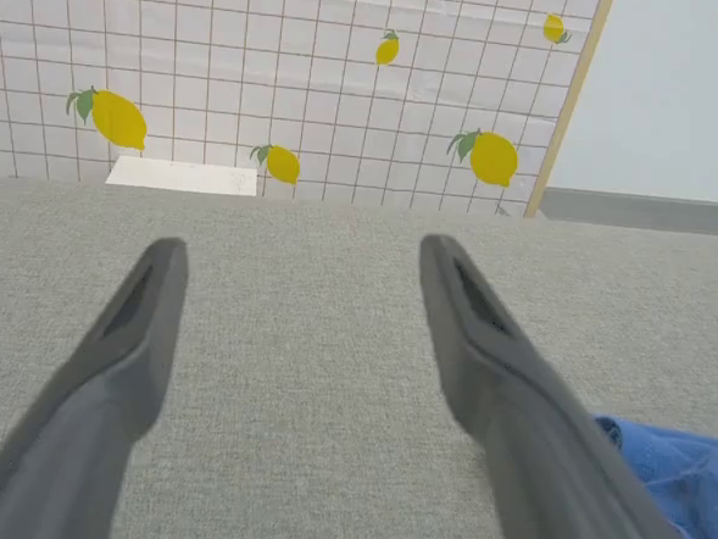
am i right that the spot at (149, 509) is further from camera than the spot at (362, 182)
Reply YES or NO.

NO

am i right that the spot at (516, 73) is further from camera than the spot at (705, 179)
Reply YES or NO.

NO

am i right that the spot at (538, 148) is further from camera than the spot at (263, 12)
Reply YES or NO.

YES

What is the distance between the camera and the spot at (651, 55)? (in cm)

102.7cm

